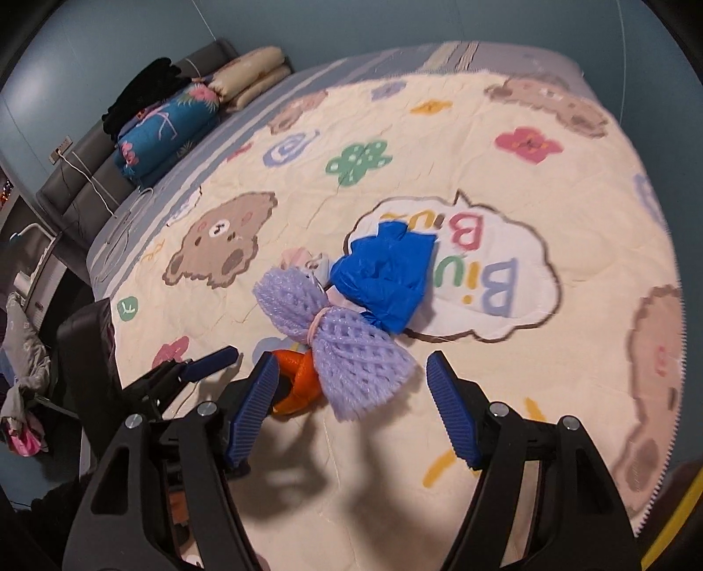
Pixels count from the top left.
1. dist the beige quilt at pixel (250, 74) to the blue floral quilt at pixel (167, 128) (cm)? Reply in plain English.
About 64.1 cm apart.
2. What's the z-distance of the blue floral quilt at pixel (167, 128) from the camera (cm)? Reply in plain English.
Approximately 91.8 cm.
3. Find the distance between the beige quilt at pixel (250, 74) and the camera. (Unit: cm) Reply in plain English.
Roughly 118.1 cm from the viewpoint.
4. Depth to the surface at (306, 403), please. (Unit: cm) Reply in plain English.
Around 18.2 cm.
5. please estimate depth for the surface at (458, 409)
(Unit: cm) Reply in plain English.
7.2 cm from the camera.
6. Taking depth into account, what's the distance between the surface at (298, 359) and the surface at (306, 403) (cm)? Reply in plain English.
Looks like 3.4 cm.
